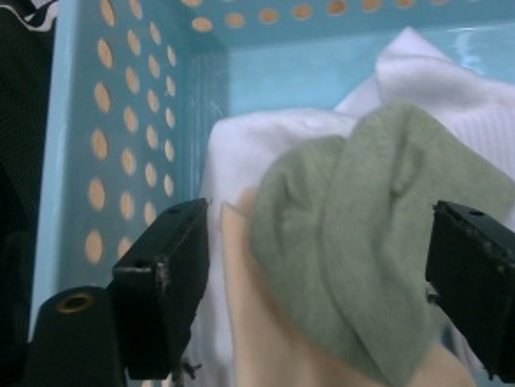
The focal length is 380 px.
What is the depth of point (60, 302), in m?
0.07
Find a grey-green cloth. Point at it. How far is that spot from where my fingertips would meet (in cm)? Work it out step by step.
Where the fingertips would meet: pixel (311, 232), depth ≈ 11.2 cm
Grey-green cloth: pixel (351, 191), depth ≈ 13.9 cm
Forward = object depth - fingertip depth = 13.9 - 11.2 = 2.7 cm
Right of the fingertips ≈ 1.7 cm
Down from the fingertips ≈ -1.3 cm
Straight-line distance = √(forward² + right² + down²) = √(2.7² + 1.7² + (-1.3)²) = 3.4 cm
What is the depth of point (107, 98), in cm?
11.8
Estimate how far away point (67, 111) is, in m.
0.10
